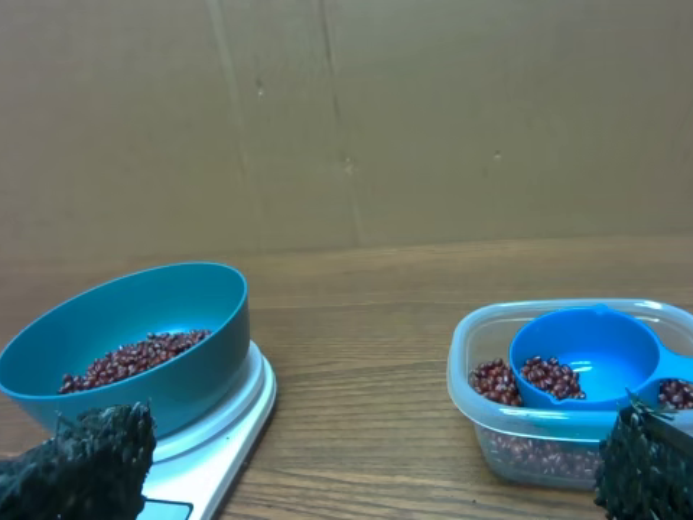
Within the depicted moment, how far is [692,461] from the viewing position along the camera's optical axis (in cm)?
6.7

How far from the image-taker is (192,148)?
0.67 meters

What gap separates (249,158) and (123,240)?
0.870 ft

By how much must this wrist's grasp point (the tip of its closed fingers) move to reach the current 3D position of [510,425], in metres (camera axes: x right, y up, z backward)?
(0.079, -0.053, -0.146)

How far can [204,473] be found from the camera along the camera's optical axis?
0.31 metres

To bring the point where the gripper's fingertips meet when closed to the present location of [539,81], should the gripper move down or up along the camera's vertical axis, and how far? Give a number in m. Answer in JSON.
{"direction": "up", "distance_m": 0.242}

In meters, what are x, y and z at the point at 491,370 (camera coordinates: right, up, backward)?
(0.103, -0.078, -0.322)

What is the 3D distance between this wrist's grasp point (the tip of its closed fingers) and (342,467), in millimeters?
250

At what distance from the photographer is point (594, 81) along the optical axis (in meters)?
0.51

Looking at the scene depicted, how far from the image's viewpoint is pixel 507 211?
23.29 inches

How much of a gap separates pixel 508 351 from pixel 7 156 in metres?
0.79

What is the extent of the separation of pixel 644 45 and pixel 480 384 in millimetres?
432

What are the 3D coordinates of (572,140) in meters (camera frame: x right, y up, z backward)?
(0.271, 0.143, -0.538)

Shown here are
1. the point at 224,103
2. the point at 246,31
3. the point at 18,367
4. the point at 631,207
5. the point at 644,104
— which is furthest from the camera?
the point at 224,103

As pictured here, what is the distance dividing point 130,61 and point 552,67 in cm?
53.5

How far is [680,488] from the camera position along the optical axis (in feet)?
0.23

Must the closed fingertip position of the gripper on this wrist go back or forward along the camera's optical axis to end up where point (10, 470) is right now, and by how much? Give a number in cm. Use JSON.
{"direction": "back", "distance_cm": 2.7}

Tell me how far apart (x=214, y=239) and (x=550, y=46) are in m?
0.52

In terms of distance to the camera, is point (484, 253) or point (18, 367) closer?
point (18, 367)

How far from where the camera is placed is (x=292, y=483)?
0.32 m

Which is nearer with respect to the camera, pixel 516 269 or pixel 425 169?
pixel 516 269

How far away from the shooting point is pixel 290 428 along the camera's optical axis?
364 millimetres

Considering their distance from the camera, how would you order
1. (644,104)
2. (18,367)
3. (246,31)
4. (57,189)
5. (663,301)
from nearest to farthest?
(18,367) → (663,301) → (644,104) → (246,31) → (57,189)

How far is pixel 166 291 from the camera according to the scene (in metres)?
0.42

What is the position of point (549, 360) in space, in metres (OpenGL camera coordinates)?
(0.141, -0.070, -0.314)

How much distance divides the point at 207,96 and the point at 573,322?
0.53 meters
